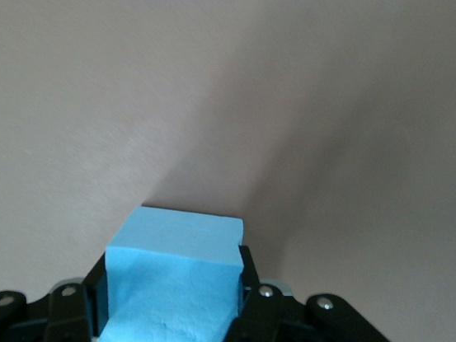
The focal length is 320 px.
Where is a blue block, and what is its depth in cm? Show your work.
Pixel: (174, 263)
Opposite edges: (107, 273), (238, 282)
Size in pixels = sqrt((238 - 107)**2 + (282 - 273)**2) = 131 px
Real size ~ 5.4 cm
Depth = focal length * real size / size in pixels = 320 * 5.4 / 131 = 13.2 cm
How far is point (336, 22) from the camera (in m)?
0.173
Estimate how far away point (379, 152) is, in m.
0.174
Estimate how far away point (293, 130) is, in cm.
17.7
